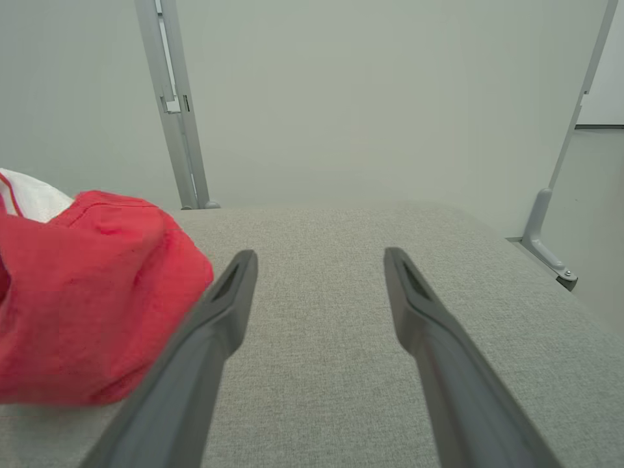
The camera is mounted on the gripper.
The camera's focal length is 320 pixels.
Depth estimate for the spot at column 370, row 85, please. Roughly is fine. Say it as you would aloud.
twenty-nine inches
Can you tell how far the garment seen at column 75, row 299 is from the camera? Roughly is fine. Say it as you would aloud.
seven inches
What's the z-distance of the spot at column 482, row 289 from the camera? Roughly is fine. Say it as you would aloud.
thirteen inches
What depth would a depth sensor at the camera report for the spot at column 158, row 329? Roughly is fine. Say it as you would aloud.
nine inches
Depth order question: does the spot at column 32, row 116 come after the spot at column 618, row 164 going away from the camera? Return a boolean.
false
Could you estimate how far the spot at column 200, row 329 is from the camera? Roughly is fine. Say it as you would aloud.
three inches
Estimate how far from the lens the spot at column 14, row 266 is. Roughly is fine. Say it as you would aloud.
seven inches
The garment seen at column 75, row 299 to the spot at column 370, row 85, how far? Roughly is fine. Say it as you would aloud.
twenty-nine inches
